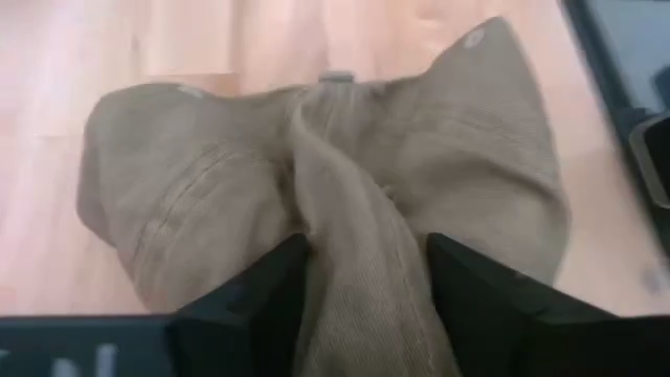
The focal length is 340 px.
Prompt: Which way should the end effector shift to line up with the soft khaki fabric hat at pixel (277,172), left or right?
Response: Left

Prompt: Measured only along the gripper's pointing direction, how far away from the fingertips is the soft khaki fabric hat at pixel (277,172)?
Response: About 1.4 centimeters

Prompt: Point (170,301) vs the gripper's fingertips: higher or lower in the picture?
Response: Lower

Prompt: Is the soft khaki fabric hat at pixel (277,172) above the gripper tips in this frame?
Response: Yes

